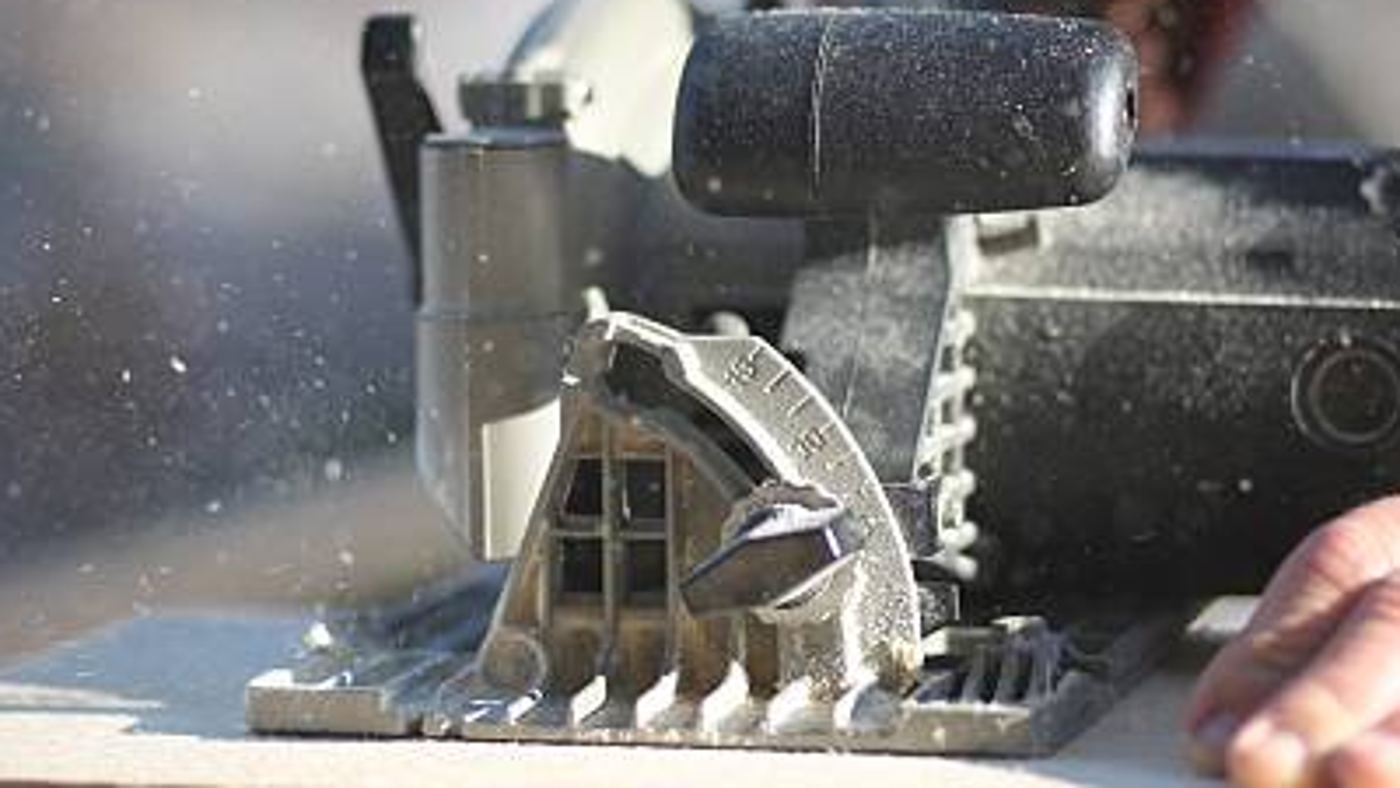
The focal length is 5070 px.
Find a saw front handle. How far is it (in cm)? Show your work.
Pixel: (901, 113)
Edge pixels: (673, 124), (1135, 106)
Span in pixels = √((1135 − 673)² + (124 − 106)²) = 462 px
Actual span ≈ 9.0 cm
Distance = focal length × actual span / span in pixels = 5070 × 9.0 / 462 = 98.8 cm
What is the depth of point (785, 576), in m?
0.94
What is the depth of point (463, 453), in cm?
104.5
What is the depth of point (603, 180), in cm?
107.4
